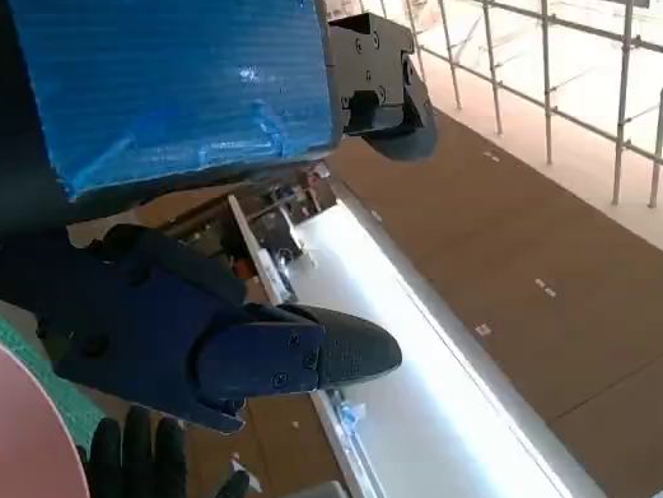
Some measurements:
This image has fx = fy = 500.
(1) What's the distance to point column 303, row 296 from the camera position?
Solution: Approx. 276 cm.
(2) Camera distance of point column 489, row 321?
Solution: Approx. 218 cm.
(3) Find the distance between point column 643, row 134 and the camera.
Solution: Approx. 273 cm.
